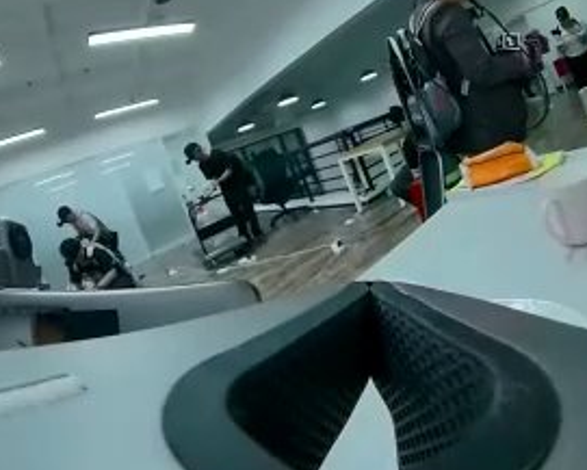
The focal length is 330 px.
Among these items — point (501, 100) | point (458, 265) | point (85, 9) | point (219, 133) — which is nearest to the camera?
point (458, 265)

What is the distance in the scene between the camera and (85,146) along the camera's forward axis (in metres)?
4.944

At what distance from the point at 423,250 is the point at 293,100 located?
4.701 meters

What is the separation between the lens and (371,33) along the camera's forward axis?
4150 mm

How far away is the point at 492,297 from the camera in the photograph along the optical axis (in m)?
0.356

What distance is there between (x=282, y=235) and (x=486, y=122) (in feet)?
11.116

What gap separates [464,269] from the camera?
0.441 m

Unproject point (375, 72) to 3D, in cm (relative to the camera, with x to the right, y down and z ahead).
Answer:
(118.2, -238.1, 435.7)

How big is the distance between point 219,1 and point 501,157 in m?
4.400

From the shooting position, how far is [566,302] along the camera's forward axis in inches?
10.89

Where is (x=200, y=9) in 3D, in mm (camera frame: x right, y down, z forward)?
(-1398, -2835, 3696)

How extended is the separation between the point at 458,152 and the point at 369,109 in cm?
387.4

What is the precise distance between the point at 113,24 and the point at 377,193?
3.945 m

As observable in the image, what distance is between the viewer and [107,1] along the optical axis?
2.960m

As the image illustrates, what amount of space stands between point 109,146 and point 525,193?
18.859 ft

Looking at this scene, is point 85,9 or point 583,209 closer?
point 583,209

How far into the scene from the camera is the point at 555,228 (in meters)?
0.341

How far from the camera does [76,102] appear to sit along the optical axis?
4864 millimetres

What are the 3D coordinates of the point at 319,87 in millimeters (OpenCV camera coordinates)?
(338, -2202, 4649)

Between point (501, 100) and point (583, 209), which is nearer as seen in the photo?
point (583, 209)

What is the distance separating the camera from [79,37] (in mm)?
3475

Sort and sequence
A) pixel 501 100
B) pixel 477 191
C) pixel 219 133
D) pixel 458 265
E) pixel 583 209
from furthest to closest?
pixel 219 133 > pixel 501 100 > pixel 477 191 > pixel 458 265 > pixel 583 209
